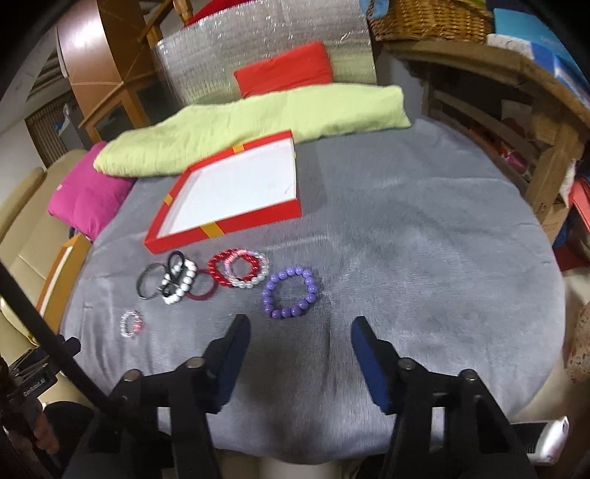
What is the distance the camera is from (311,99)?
1.466ft

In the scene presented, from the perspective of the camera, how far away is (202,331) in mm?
225

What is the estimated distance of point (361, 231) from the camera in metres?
0.261

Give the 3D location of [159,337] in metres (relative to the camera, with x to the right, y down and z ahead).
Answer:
(-0.175, 0.097, 0.233)

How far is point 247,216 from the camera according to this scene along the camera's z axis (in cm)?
28.9

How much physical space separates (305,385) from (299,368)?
0.056 ft

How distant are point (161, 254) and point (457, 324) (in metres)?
0.416

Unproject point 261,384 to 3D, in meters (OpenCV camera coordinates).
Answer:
(-0.034, 0.113, 0.182)

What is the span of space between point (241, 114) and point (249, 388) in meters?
0.579

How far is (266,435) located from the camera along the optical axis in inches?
5.92

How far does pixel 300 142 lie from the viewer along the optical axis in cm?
45.5

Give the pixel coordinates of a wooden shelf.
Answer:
(516, 85)

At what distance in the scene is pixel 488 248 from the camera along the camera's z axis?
0.672 ft

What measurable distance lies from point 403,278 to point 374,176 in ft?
0.631

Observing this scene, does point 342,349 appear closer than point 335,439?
No

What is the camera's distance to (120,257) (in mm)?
367

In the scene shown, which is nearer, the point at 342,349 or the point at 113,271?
the point at 342,349

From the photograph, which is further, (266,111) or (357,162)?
(266,111)

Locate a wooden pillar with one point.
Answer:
(96, 48)
